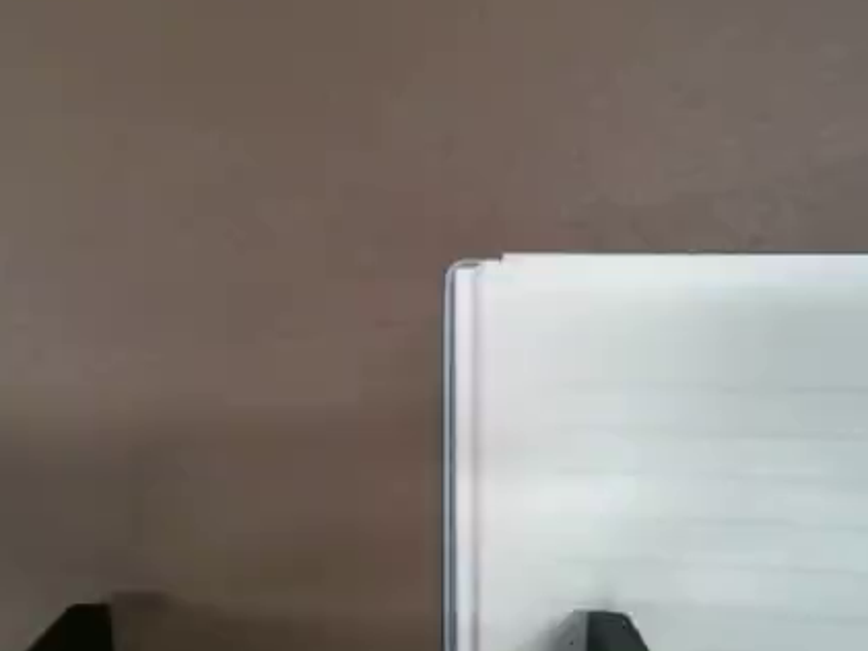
For alignment with the notebook, would you move the gripper left or right? Answer: right
